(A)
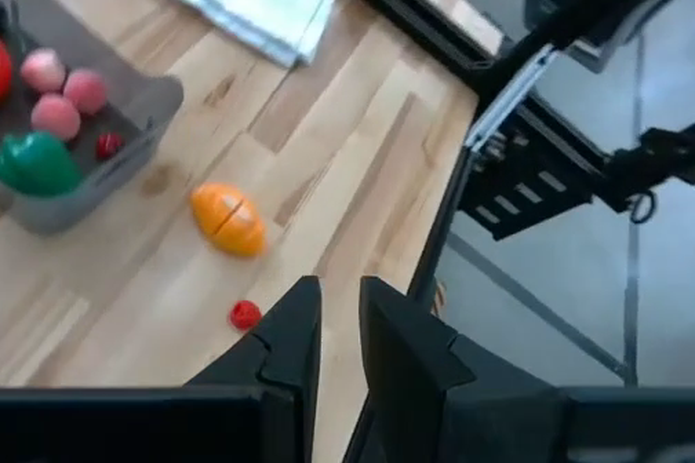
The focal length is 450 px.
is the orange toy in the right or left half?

left

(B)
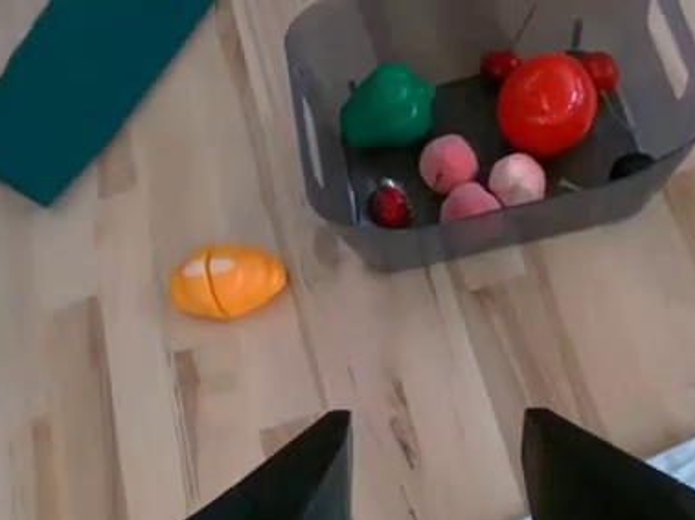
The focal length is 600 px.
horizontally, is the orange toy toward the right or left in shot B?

left

